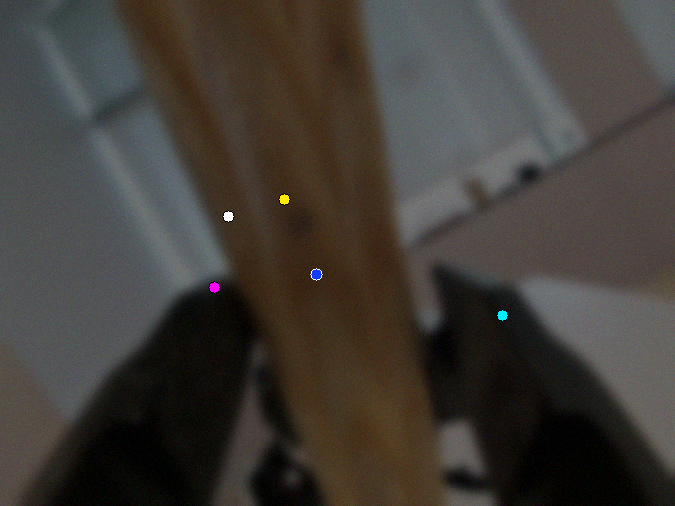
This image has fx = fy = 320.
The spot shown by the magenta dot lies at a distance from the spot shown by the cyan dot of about 61 millimetres.
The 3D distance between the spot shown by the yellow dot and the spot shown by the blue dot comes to 18 millimetres.
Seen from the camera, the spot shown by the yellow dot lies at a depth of 71 millimetres.
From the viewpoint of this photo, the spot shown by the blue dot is 74 millimetres away.
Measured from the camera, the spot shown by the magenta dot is 71 millimetres away.
